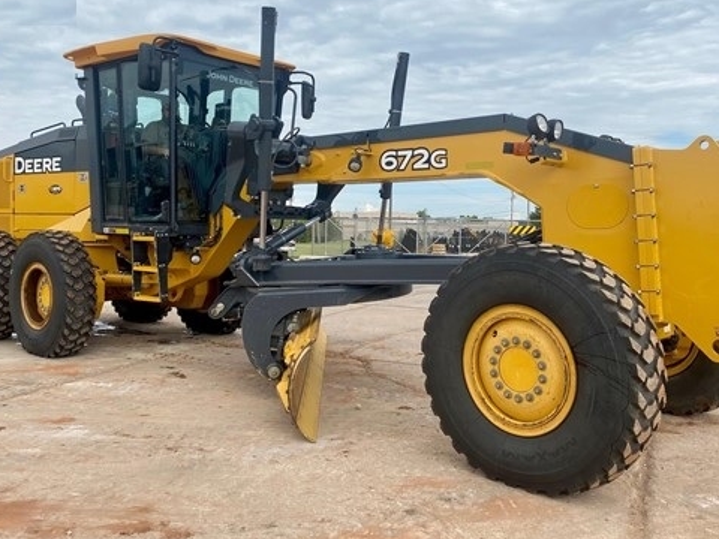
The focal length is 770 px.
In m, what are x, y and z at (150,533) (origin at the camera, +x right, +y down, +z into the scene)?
(-0.88, 1.11, 3.27)

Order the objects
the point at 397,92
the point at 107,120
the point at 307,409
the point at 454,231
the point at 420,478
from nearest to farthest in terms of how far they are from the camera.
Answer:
the point at 420,478, the point at 307,409, the point at 397,92, the point at 107,120, the point at 454,231

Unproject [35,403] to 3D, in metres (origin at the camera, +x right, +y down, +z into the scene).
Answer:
(-2.28, 0.94, 5.43)

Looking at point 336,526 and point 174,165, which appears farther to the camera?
point 174,165

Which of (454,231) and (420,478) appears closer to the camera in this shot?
(420,478)

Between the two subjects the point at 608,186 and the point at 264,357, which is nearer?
the point at 608,186

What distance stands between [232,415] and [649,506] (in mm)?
2702

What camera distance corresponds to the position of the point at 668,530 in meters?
3.42

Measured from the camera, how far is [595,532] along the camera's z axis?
3.39m

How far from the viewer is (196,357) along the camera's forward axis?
738 centimetres

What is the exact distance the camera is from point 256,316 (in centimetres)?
556

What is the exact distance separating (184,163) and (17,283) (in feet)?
7.08

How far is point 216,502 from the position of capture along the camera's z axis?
143 inches

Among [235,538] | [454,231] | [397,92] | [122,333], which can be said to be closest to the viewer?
[235,538]

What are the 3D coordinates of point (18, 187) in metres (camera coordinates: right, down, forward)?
(-3.94, -0.94, 8.81)

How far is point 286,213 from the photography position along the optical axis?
6.71 m

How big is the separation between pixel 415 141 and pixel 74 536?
3.05m

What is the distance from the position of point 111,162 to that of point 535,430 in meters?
5.17

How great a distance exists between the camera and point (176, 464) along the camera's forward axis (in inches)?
164

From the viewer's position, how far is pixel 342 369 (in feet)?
22.9

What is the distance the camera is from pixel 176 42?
6687 millimetres

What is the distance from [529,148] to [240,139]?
110 inches

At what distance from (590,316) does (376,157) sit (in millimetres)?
2136
